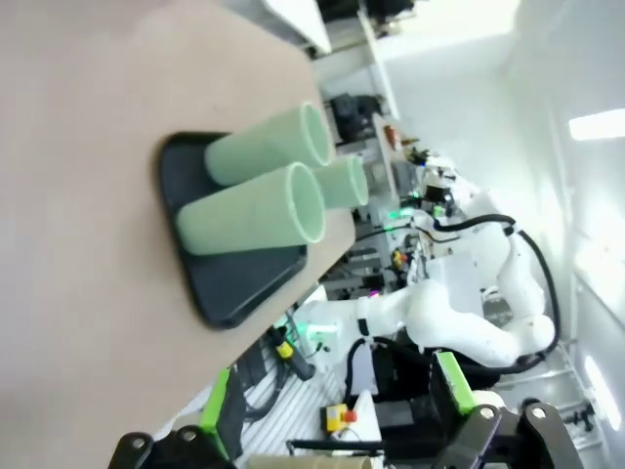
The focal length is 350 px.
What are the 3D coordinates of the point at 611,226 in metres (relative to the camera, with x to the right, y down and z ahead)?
(2.759, -0.124, 2.434)

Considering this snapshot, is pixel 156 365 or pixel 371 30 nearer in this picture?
pixel 156 365

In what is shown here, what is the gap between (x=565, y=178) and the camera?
10.480 feet

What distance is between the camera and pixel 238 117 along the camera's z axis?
0.585m

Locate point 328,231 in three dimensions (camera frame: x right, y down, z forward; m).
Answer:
(0.041, -0.021, 0.877)

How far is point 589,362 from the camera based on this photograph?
285.0 cm

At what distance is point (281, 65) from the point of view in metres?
0.806

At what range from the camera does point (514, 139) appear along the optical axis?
4.166m

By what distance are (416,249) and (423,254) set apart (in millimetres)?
106

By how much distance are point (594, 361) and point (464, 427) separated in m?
4.296

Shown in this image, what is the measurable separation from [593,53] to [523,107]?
1817mm

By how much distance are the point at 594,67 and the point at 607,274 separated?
1.930 m

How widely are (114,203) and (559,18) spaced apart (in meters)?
3.875

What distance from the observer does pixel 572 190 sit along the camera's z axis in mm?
3087

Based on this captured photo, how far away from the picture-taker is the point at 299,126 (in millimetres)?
402

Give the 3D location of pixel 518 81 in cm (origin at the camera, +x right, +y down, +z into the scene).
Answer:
(266.4, -204.3, 374.2)

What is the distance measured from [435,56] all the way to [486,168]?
1744 millimetres

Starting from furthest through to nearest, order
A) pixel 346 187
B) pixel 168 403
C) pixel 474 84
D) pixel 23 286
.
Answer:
pixel 474 84 → pixel 346 187 → pixel 168 403 → pixel 23 286

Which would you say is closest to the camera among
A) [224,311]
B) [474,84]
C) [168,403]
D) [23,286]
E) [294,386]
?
[23,286]

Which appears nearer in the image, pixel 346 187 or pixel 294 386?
pixel 346 187

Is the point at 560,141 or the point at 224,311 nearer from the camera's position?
the point at 224,311

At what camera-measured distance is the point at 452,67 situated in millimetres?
3861

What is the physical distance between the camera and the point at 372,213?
2420 millimetres
